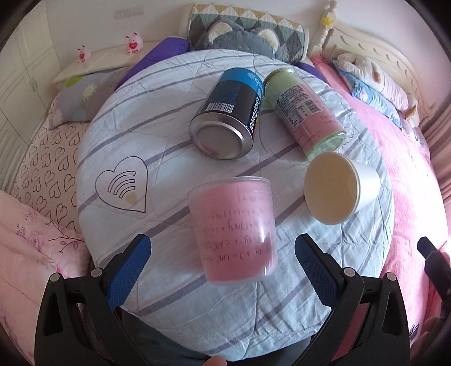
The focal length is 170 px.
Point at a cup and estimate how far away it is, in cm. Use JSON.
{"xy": [232, 212], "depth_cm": 10.6}
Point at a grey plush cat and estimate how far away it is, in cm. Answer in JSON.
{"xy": [226, 41], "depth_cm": 63.9}
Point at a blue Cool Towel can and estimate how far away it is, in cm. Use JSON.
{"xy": [223, 126], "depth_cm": 14.4}
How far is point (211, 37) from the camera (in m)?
0.65
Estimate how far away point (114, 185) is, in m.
0.16
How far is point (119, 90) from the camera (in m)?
0.23
